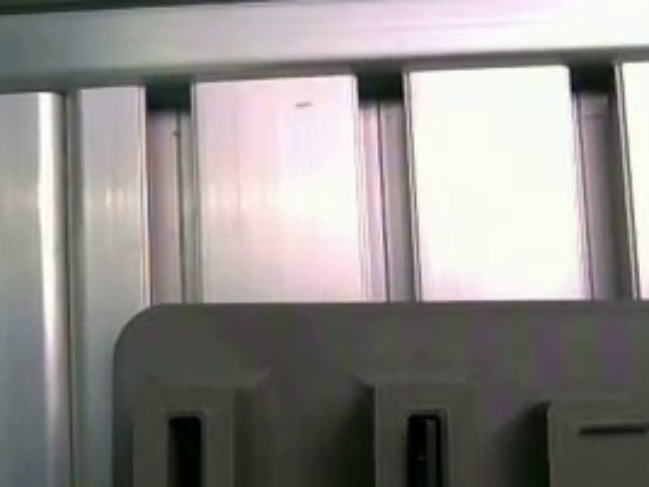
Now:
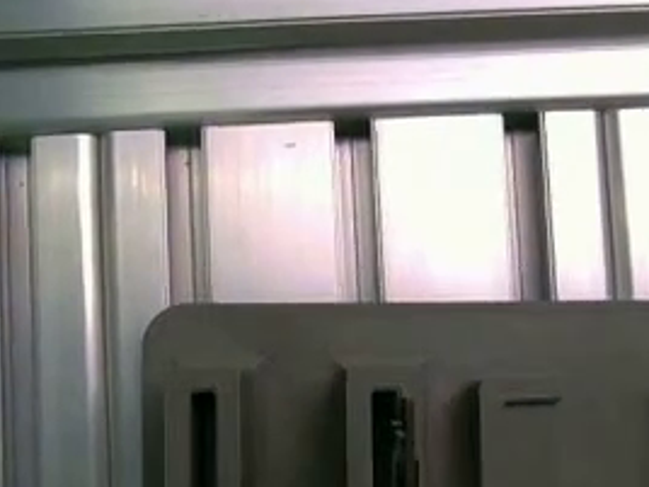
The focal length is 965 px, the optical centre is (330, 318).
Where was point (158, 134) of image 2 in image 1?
[138, 92]
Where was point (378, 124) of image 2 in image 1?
[414, 80]
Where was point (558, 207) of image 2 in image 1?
[641, 182]
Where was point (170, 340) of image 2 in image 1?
[147, 350]
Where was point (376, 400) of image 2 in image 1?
[413, 428]
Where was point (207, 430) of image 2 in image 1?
[190, 465]
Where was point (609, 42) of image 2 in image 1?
out of view
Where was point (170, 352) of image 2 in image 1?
[147, 365]
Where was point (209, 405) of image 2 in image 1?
[193, 434]
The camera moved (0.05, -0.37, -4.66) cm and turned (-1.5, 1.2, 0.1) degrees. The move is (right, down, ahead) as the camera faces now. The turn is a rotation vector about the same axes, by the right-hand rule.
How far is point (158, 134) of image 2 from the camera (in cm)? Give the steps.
In image 1: (138, 92)
Lens distortion: small
With the camera's turn undone = (138, 92) rotated by (1.5, -1.2, -0.1) degrees = (115, 64)
Disparity in y = 64 - 134 = -70 px
Pixels from centre = 64 - 318 = -254 px
Depth = (focal length * move down - pixels from centre * move ahead) / disparity = (965 * (-0.37) - (-254) * (-4.66)) / (-70) = (-357.05 - 1183.64) / (-70) = -1540.69 / (-70) = 22.0 cm
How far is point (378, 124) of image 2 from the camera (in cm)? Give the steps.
In image 1: (414, 80)
Lens distortion: small
With the camera's turn undone = (414, 80) rotated by (1.5, -1.2, -0.1) degrees = (394, 53)
Disparity in y = 53 - 124 = -71 px
Pixels from centre = 53 - 318 = -265 px
Depth = (focal length * move down - pixels from centre * move ahead) / disparity = (965 * (-0.37) - (-265) * (-4.66)) / (-71) = (-357.05 - 1234.9) / (-71) = -1591.95 / (-71) = 22.4 cm
